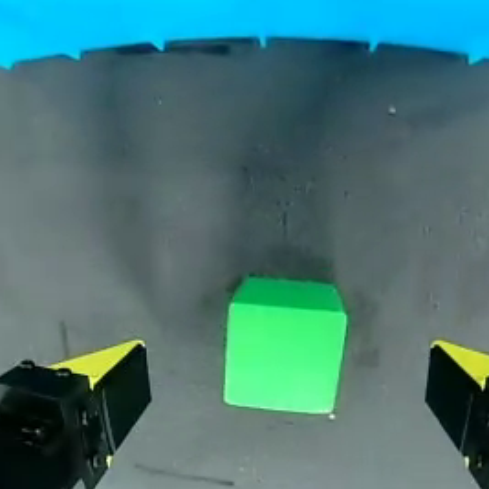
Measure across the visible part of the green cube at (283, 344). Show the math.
Actual span ~ 2.9 cm
Opposite edges: (226, 340), (343, 350)
Span in the image = sqrt((343 - 226)**2 + (350 - 340)**2) = 117 px
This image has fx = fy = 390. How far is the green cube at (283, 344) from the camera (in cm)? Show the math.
Depth = focal length * actual span / span in the image = 390 * 2.9 / 117 = 9.7 cm
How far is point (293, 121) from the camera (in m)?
0.118
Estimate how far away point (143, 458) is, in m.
0.126
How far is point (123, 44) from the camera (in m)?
0.113
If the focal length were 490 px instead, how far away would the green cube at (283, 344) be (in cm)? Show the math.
Depth = focal length * actual span / span in the image = 490 * 2.9 / 117 = 12.1 cm
